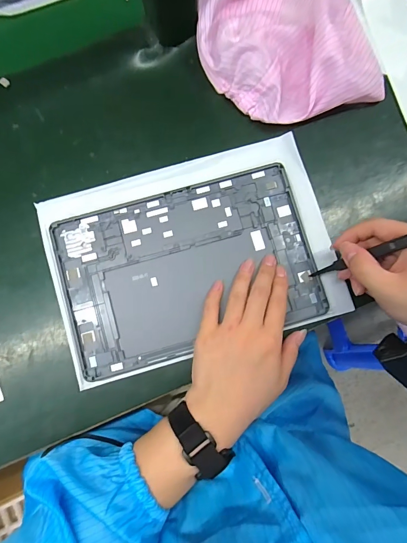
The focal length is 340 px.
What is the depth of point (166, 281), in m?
0.349
